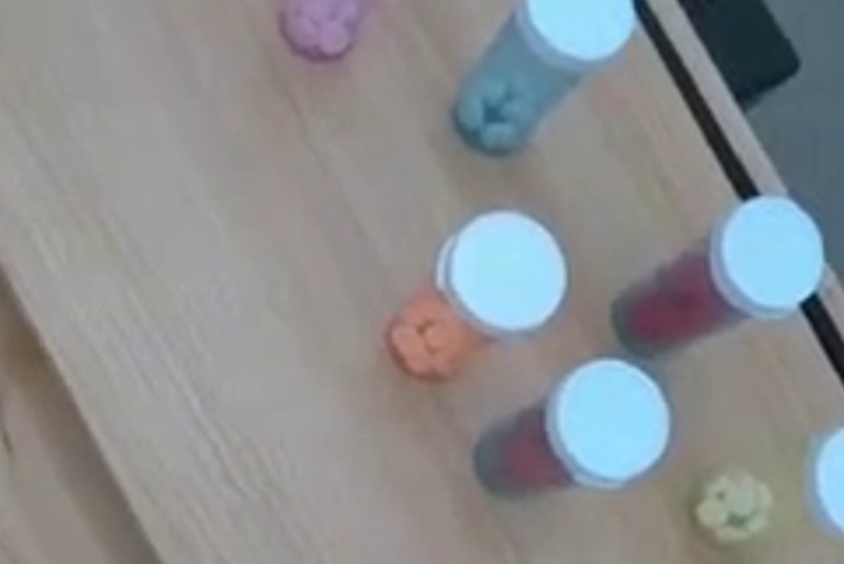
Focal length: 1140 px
Q1. If the image were flipped only top to bottom, which side of the red white-capped medicine bottle at column 740, row 282 would the white cap at column 607, row 411 be on, left or right?
A1. left

Q2. Which side of the red white-capped medicine bottle at column 740, row 282 is the white cap at column 607, row 411 on, right or left?
A2. left

Q3. If you convert top-origin pixel y to y-up coordinates using y' = height - y, which has the smaller y', the red white-capped medicine bottle at column 740, row 282 or the white cap at column 607, row 411?
A3. the white cap

